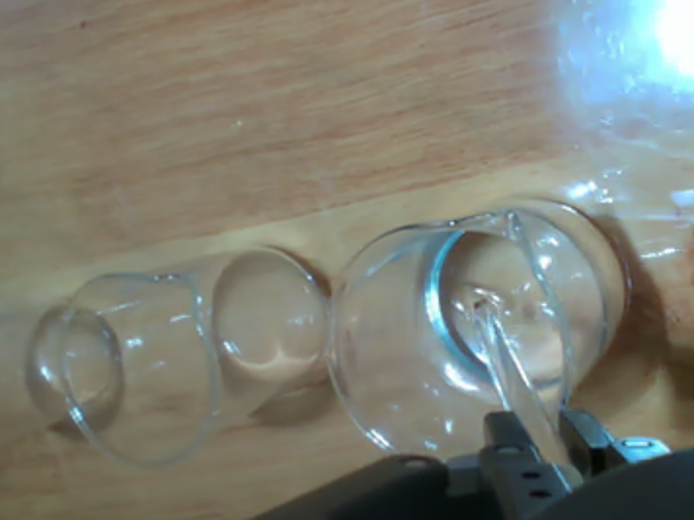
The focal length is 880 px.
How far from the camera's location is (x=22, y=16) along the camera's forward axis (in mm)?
489

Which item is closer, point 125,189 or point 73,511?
point 125,189

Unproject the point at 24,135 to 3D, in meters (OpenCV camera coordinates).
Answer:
(-0.180, -0.070, 0.503)

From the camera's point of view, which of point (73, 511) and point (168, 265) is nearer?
point (168, 265)

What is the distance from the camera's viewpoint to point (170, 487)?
49.4cm

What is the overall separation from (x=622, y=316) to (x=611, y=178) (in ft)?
0.19

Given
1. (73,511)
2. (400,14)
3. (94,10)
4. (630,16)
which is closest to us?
(630,16)

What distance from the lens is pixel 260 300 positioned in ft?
1.47

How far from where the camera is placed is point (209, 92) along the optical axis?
44.1 cm

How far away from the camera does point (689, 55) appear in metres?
0.34

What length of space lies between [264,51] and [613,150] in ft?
0.57

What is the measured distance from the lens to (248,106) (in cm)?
43.2

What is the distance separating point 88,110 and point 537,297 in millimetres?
267

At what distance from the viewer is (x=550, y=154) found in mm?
367

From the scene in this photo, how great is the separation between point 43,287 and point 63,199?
0.05 metres

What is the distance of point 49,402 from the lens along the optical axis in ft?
1.72

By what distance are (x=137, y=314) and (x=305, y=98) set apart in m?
0.16

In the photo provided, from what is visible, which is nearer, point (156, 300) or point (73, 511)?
point (156, 300)

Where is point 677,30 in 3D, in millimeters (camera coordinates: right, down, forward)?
(129, -90, 337)

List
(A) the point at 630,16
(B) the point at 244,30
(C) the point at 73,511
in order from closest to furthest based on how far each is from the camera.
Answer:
1. (A) the point at 630,16
2. (B) the point at 244,30
3. (C) the point at 73,511

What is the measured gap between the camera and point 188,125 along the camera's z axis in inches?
17.75

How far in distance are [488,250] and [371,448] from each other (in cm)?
12.6

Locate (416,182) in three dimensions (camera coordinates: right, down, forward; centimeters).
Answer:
(3.1, -3.5, 39.8)
